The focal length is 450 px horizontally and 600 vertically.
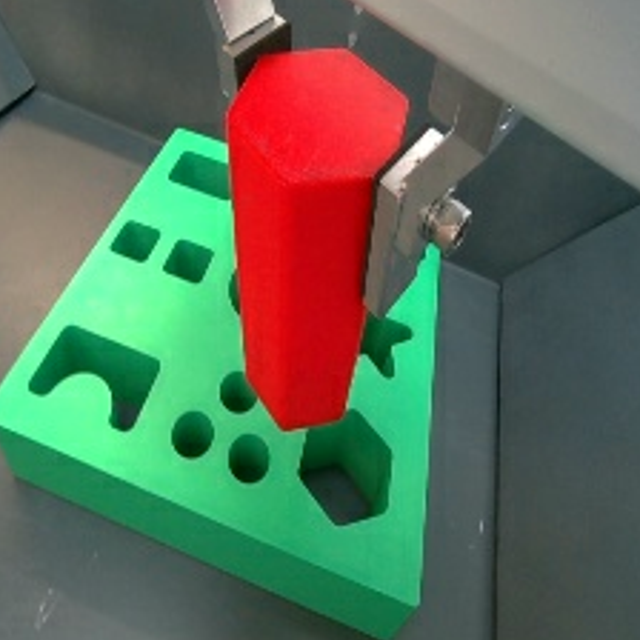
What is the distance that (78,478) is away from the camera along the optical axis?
0.231 meters

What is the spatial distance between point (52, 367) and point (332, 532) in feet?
0.571

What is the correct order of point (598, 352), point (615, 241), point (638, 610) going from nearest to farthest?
point (638, 610) < point (598, 352) < point (615, 241)

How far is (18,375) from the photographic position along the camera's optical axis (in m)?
0.234

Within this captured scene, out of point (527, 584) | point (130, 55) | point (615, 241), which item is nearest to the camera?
point (527, 584)

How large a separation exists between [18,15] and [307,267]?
47.6 centimetres

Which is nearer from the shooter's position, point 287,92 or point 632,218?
point 287,92

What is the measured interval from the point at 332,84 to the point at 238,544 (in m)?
0.172

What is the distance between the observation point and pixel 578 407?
0.964 ft

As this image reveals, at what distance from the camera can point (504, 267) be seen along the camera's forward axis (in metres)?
0.407

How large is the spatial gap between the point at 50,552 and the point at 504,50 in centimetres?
27.7

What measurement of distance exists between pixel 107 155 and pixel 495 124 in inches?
16.30

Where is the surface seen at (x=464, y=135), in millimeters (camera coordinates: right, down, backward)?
(31, -30, -97)

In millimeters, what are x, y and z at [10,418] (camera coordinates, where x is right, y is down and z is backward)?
(-160, 38, -222)

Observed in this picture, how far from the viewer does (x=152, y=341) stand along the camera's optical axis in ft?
0.853

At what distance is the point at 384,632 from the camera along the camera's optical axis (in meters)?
0.239

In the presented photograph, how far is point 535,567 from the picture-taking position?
10.19 inches

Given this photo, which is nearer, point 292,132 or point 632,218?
point 292,132

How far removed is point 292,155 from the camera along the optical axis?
110 mm

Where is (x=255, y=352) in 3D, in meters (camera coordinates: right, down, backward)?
(-0.024, 0.009, -0.169)

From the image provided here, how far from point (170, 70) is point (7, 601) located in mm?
343

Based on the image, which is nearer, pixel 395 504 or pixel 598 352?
pixel 395 504

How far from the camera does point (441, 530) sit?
0.286 metres
